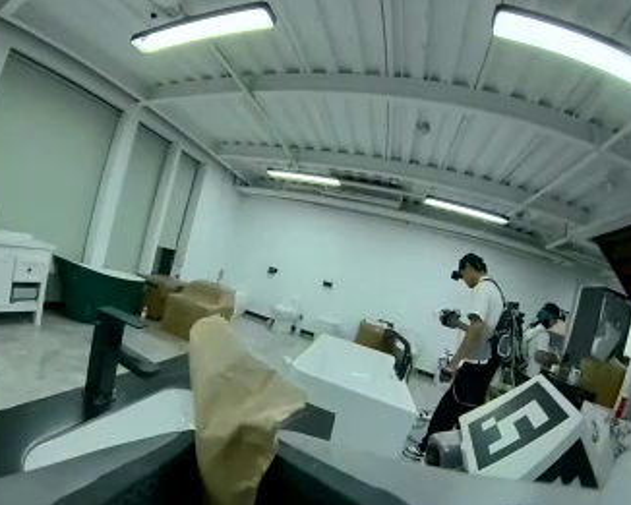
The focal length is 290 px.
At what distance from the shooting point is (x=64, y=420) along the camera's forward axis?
313 millimetres

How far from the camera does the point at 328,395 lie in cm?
162.3

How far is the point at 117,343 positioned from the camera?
415 millimetres

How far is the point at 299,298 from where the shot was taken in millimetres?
5406

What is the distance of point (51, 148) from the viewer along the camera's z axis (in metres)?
2.296

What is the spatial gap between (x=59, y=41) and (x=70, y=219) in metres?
2.029

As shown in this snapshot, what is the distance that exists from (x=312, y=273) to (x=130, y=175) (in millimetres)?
3480

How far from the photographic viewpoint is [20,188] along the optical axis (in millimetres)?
2012

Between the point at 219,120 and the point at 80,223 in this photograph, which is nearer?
the point at 80,223

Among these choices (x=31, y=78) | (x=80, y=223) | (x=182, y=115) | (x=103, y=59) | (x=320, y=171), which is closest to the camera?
(x=31, y=78)

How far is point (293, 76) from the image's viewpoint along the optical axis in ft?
9.430

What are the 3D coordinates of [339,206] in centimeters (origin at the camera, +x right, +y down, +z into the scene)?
(43.8, -82.7, 540.6)

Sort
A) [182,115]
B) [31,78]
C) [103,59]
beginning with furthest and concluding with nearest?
[182,115] > [103,59] > [31,78]

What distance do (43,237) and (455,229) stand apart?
6131mm

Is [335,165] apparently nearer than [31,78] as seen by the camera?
No

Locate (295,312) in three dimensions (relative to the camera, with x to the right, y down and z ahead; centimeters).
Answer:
(-34.0, 107.1, 523.2)

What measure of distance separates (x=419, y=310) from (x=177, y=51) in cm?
518.1

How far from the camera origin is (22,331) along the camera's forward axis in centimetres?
168.9

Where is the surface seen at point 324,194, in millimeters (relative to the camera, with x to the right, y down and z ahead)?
(172, -1047, 5435)

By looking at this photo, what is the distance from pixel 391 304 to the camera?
17.361 ft

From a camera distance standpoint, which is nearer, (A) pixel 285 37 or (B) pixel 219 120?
(A) pixel 285 37

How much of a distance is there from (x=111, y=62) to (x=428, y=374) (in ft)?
21.669

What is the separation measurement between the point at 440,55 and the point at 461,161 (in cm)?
195.6
